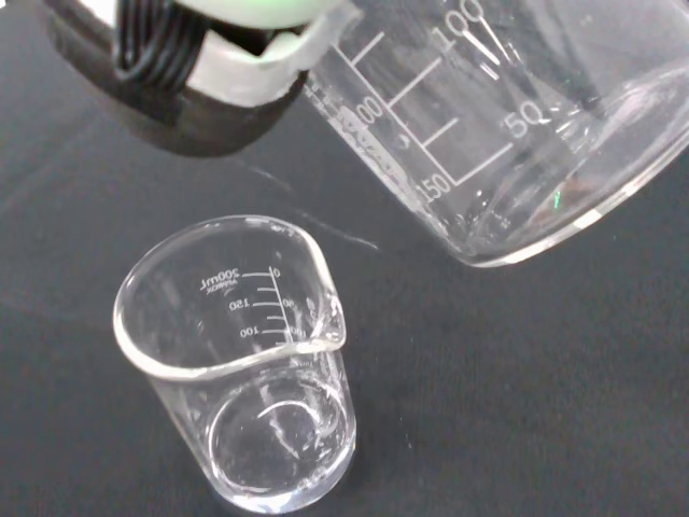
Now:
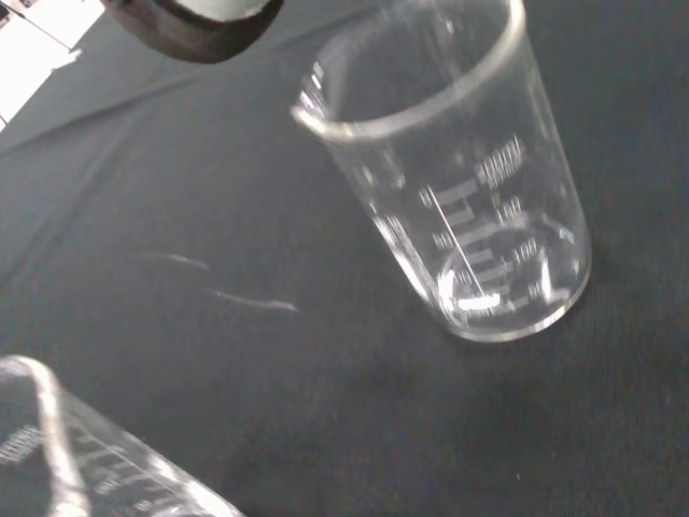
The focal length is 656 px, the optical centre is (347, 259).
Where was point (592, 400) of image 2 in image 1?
[622, 383]
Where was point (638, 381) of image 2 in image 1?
[658, 380]
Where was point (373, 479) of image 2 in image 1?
[441, 394]
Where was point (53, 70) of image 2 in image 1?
out of view
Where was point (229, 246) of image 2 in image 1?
[315, 178]
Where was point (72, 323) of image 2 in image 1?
[148, 195]
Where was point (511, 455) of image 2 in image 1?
[556, 404]
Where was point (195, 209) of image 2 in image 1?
[280, 135]
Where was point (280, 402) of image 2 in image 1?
[362, 318]
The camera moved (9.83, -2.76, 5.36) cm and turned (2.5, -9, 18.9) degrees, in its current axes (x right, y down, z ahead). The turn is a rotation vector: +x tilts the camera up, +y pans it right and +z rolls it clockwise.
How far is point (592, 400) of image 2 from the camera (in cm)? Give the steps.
Match in image 1: (622, 383)
Lens distortion: small
Without the rotation = (622, 383) rotated by (-2.5, 9, -18.9) degrees = (787, 301)
Disparity in x = 787 - 592 = 195 px
Pixels from centre = 787 - 347 = 440 px
Depth = (focal length * move right - pixels from centre * move ahead) / disparity = (656 * 9.83 - 440 * 5.36) / 195 = (6448.48 - 2358.4) / 195 = 4090.08 / 195 = 21.0 cm
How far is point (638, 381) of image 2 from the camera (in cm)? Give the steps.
Match in image 1: (658, 380)
Lens distortion: small
Without the rotation = (658, 380) rotated by (-2.5, 9, -18.9) degrees = (827, 286)
Disparity in x = 827 - 638 = 189 px
Pixels from centre = 827 - 347 = 480 px
Depth = (focal length * move right - pixels from centre * move ahead) / disparity = (656 * 9.83 - 480 * 5.36) / 189 = (6448.48 - 2572.8) / 189 = 3875.68 / 189 = 20.5 cm
